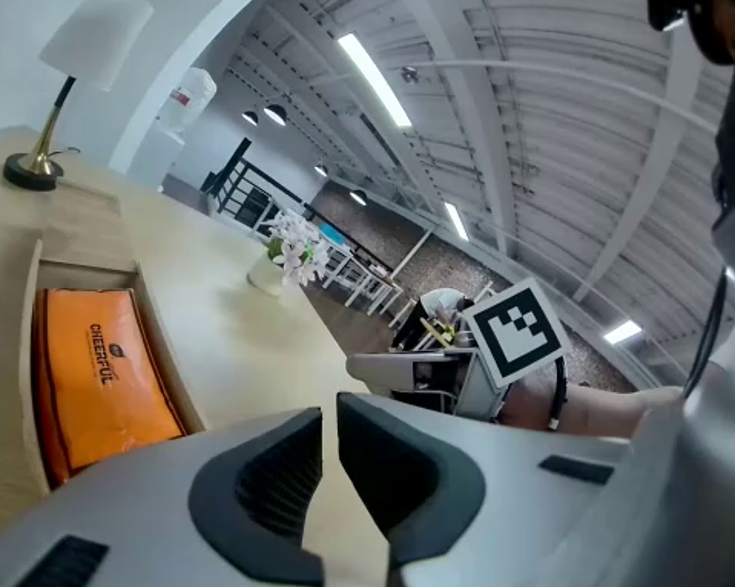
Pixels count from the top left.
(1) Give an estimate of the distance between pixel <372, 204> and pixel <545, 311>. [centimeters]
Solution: It comes to 550.8 centimeters.
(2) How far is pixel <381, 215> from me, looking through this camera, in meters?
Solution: 5.181 meters, roughly.
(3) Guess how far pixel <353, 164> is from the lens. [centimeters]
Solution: Depth: 501.1 centimeters.
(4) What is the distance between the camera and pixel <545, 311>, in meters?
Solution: Approximately 0.158 meters.
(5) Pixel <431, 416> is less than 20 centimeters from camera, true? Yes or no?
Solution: yes
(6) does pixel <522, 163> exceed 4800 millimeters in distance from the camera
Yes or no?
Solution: no
